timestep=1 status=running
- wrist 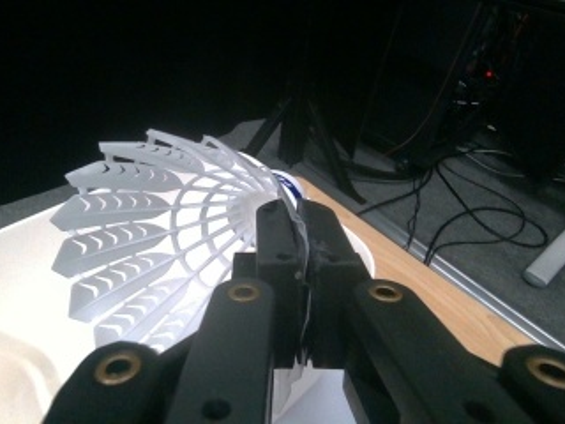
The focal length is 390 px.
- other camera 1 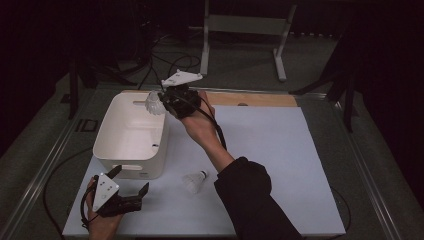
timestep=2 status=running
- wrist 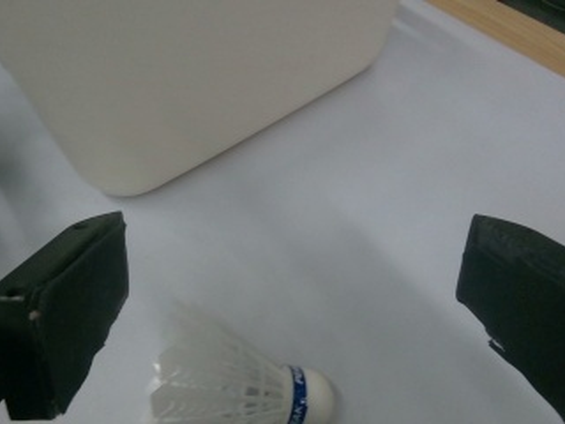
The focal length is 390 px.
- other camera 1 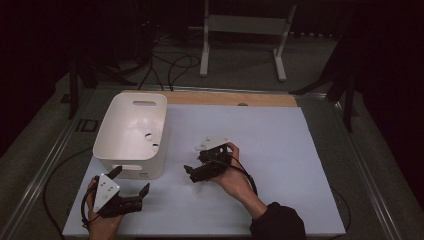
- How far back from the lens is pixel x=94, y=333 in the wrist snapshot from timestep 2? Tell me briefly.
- I'd say 0.07 metres.
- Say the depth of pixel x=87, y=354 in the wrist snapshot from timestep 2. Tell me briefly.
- Close to 0.07 metres.
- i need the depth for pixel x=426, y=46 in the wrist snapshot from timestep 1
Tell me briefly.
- Its depth is about 1.22 metres.
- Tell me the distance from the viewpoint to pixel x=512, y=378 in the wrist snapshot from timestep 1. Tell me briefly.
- It's 0.06 metres away.
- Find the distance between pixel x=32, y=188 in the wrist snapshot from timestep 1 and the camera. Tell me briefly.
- 1.14 metres or so.
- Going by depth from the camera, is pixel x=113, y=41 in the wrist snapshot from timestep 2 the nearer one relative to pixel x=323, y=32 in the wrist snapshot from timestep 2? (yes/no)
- Yes.
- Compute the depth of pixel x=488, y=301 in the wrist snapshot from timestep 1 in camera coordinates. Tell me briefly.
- 1.21 metres from the camera.
